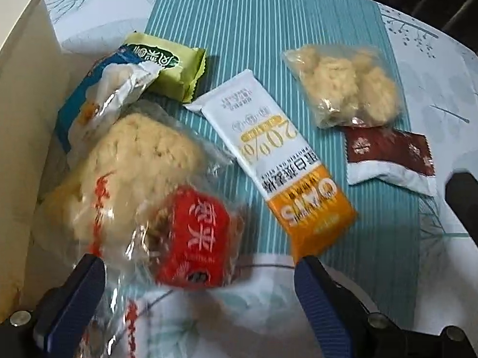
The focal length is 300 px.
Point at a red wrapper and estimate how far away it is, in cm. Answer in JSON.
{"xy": [193, 241], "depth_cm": 12.9}
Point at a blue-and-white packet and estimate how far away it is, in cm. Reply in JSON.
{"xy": [102, 96], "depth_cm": 16.0}
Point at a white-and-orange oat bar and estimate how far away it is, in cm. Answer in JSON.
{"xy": [275, 164], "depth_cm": 16.8}
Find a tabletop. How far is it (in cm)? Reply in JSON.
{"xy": [435, 82], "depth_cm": 22.0}
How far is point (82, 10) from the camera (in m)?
0.23
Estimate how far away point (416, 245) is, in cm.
17.5
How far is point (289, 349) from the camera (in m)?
0.15
